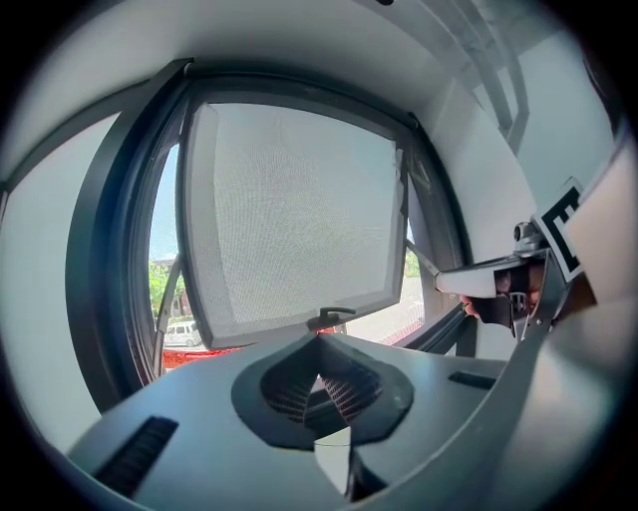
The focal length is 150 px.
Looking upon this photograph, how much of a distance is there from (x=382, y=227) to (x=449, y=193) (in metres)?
0.293

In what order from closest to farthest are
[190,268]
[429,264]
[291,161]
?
1. [190,268]
2. [291,161]
3. [429,264]

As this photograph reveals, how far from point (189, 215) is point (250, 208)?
0.168 meters

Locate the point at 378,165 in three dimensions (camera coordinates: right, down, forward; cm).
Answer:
(23.9, -36.4, 53.6)

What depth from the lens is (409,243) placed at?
0.601 metres

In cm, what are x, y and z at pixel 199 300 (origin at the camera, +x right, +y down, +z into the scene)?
(-34.7, 13.4, 36.1)

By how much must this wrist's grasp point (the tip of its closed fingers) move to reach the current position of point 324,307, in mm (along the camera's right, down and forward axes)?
(10, 137, 412)

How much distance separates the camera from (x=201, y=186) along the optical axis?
1.072ft

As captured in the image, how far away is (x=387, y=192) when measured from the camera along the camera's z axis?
571mm

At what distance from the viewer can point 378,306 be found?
0.614m

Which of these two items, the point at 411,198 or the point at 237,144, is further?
the point at 411,198

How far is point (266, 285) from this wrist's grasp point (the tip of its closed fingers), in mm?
380

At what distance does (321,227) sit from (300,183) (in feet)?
0.505

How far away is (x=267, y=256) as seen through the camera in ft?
1.426

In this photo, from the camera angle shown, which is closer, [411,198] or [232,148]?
[232,148]

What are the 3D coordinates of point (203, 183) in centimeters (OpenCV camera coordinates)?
(-31.4, -19.5, 32.8)

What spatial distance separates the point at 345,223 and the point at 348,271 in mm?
182

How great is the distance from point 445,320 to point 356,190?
538 millimetres

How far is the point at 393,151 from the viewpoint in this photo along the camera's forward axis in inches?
21.90

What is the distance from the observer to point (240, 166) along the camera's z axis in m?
0.360

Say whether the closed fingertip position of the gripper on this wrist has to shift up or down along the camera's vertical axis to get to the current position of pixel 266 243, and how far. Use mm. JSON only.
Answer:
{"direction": "up", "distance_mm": 88}

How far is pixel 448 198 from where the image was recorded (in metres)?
0.434

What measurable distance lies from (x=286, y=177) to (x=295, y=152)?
0.294ft

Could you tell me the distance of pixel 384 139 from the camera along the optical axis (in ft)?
1.746

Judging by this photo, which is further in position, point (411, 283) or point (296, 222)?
point (411, 283)

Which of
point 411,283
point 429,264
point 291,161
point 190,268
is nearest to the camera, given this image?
point 190,268

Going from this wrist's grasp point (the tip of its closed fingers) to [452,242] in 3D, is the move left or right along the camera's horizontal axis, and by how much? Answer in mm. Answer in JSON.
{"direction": "right", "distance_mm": 453}
